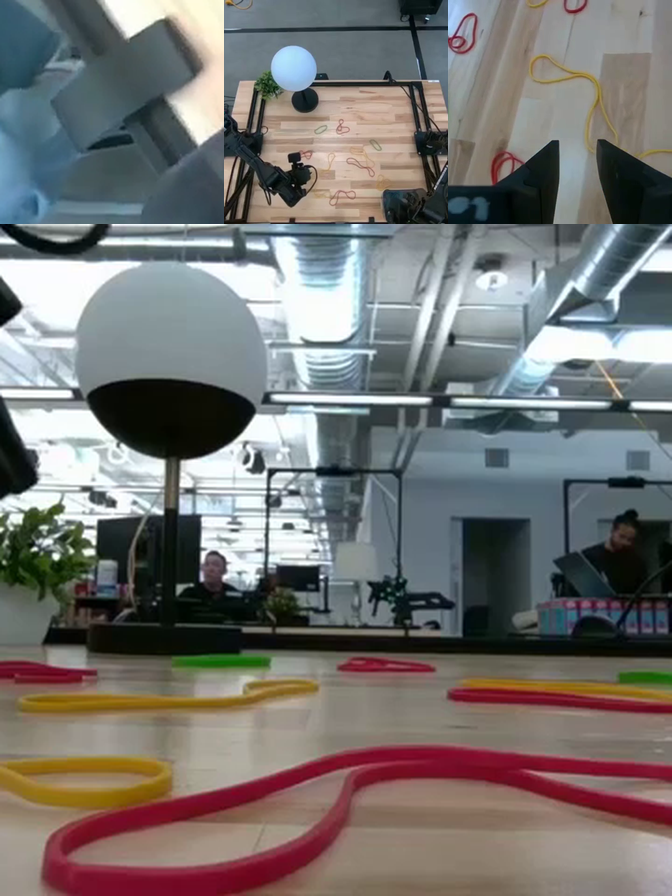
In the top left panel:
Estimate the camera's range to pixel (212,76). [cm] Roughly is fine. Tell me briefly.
From where the picture was taken, pixel (212,76) is about 19 cm away.

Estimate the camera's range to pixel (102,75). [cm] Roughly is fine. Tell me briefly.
From where the picture was taken, pixel (102,75) is about 20 cm away.

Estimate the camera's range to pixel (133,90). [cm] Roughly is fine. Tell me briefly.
From where the picture was taken, pixel (133,90) is about 19 cm away.

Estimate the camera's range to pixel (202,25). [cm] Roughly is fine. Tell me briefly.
From where the picture was taken, pixel (202,25) is about 19 cm away.

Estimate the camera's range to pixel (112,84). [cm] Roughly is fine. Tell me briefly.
From where the picture was taken, pixel (112,84) is about 20 cm away.

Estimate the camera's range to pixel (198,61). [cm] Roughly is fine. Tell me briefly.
From where the picture was taken, pixel (198,61) is about 19 cm away.

